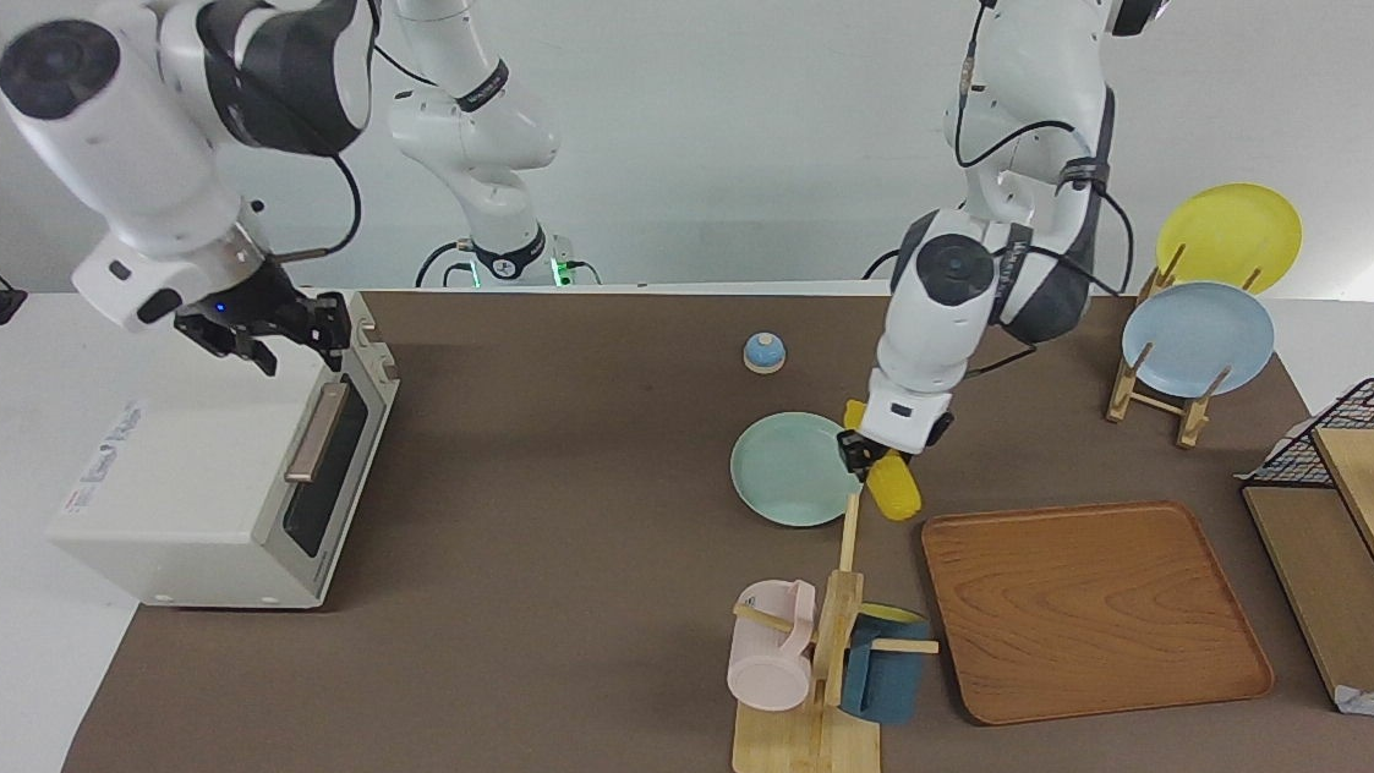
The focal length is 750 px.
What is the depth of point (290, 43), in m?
0.510
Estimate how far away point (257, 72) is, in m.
0.506
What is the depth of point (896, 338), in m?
0.701
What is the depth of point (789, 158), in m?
1.755
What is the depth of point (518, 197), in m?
1.208
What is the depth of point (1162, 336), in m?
1.076
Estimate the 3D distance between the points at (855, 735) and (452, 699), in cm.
45.8
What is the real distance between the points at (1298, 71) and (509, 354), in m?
1.745
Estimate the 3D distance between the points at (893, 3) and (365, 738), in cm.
152.4
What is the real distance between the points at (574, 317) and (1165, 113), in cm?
141.6
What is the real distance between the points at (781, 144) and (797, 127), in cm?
5.5
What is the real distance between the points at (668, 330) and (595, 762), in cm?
65.0
